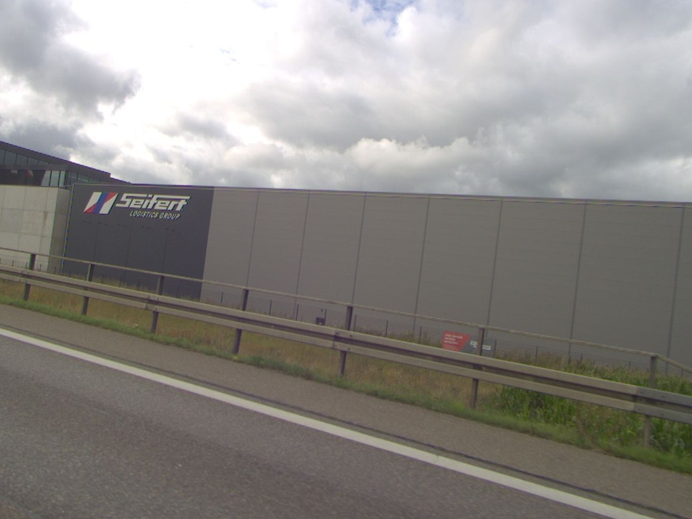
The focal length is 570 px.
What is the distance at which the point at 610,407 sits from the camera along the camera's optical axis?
299 inches

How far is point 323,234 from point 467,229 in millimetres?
16568

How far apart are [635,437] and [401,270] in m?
49.5

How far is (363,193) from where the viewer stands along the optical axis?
65.3 metres

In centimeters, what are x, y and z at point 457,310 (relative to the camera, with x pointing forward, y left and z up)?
(5968, -1110, -501)

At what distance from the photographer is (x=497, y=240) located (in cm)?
5863

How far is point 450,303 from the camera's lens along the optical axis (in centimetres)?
5999

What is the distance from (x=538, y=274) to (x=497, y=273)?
12.2 feet

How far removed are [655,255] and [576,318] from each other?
8171 mm

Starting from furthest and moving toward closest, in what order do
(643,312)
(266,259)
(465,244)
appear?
(266,259) → (465,244) → (643,312)

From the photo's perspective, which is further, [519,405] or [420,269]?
[420,269]

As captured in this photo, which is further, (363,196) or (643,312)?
(363,196)

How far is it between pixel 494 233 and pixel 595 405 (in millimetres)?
52438

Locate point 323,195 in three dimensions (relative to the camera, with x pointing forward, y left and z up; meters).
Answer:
(67.60, 2.73, 7.28)

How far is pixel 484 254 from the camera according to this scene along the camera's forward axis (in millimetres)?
59041

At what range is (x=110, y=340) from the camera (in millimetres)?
8827

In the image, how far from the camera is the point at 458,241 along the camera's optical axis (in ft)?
198

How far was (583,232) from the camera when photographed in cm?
5544

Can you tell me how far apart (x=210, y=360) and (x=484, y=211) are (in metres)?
53.7

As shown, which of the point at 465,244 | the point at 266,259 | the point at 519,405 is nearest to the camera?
the point at 519,405

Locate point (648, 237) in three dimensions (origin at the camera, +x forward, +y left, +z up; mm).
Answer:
(53228, -26070, 1837)

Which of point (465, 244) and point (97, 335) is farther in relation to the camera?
point (465, 244)

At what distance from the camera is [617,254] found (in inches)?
2130
